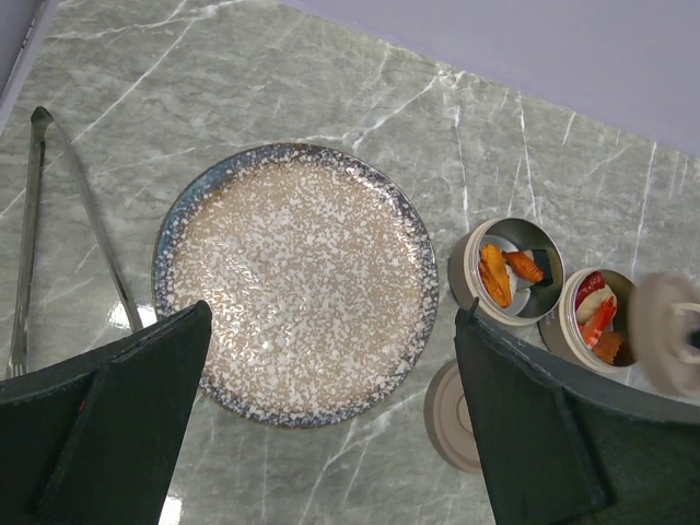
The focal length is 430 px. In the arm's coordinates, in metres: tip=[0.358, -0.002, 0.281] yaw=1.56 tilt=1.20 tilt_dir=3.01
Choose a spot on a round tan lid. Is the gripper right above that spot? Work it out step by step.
Round tan lid: pixel (448, 423)
Spot straight below the gripper: (255, 364)
Error right in the image ~ 0.192 m
Error up in the image ~ -0.050 m
Image right, in the arm's axes = (cos(yaw), sin(yaw)) = (cos(1.56), sin(1.56)) = (0.011, 1.000)
Image up, in the arm's axes = (-sin(yaw), cos(yaw)) = (-1.000, 0.011)
Move = error right * image right + error up * image up = 0.192 * (0.011, 1.000) + (-0.050) * (-1.000, 0.011) = (0.052, 0.191) m
New position = tip + move = (0.358, -0.002) + (0.052, 0.191) = (0.410, 0.189) m
Distance to move = sqrt(0.052**2 + 0.191**2) = 0.198 m
Lined up (within 0.02 m)? 0.198 >= 0.02, so no
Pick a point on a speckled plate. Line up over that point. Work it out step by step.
Speckled plate: pixel (304, 248)
Spot straight below the gripper: (255, 364)
Error right in the image ~ 0.039 m
Error up in the image ~ 0.113 m
Image right, in the arm's axes = (cos(yaw), sin(yaw)) = (cos(1.56), sin(1.56)) = (0.011, 1.000)
Image up, in the arm's axes = (-sin(yaw), cos(yaw)) = (-1.000, 0.011)
Move = error right * image right + error up * image up = 0.039 * (0.011, 1.000) + 0.113 * (-1.000, 0.011) = (-0.113, 0.040) m
New position = tip + move = (0.358, -0.002) + (-0.113, 0.040) = (0.245, 0.038) m
Distance to move = sqrt((-0.113)**2 + 0.040**2) = 0.120 m
Lined up already (within 0.02 m)? 0.120 >= 0.02, so no
